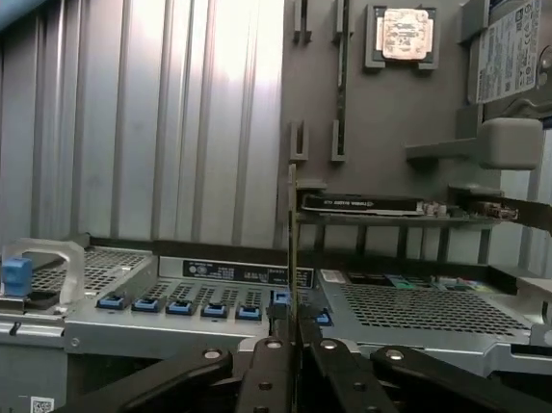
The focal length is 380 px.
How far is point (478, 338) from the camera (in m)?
0.22
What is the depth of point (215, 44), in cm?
35.1
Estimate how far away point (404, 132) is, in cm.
34.6
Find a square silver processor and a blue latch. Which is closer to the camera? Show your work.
Square silver processor: at (405, 33), depth ≈ 32.8 cm
Blue latch: at (16, 269), depth ≈ 20.3 cm
Depths: 20.3 < 32.8
Closer: blue latch
